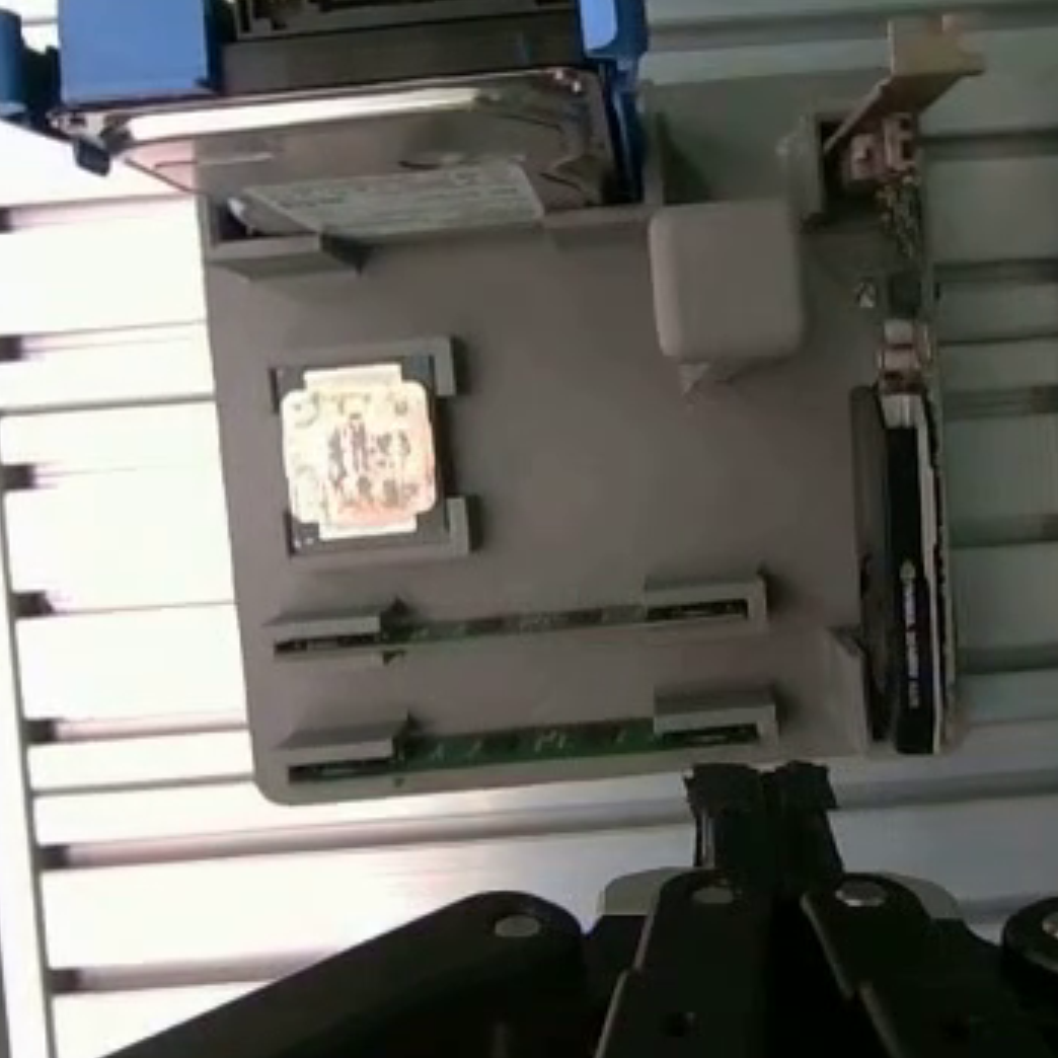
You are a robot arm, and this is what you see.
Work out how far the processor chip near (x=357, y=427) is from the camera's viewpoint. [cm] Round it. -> 35cm.
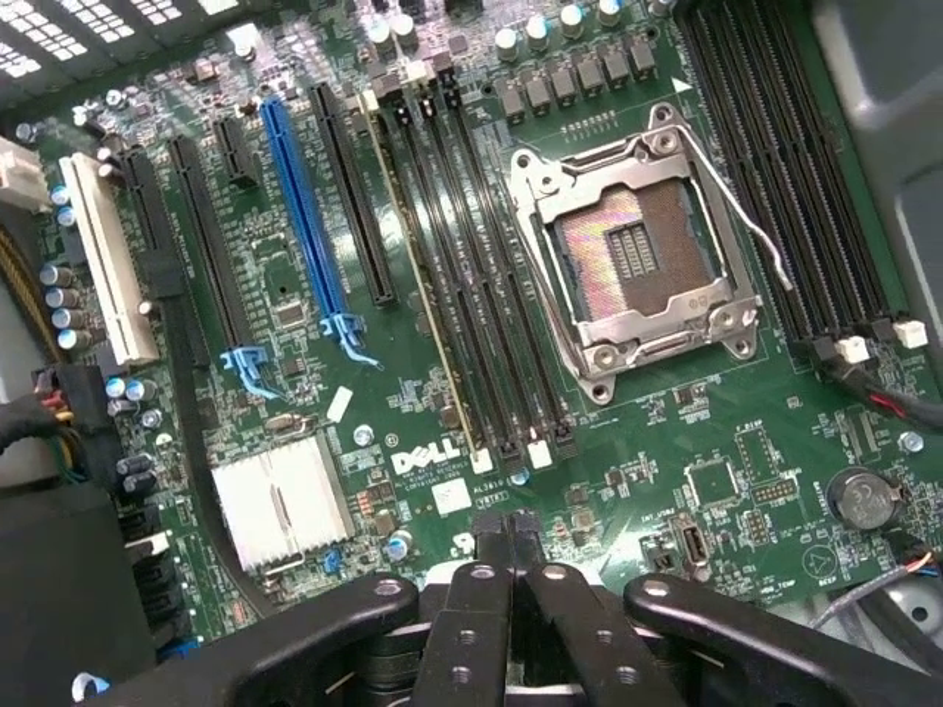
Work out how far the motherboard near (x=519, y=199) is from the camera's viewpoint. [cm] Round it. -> 22cm.
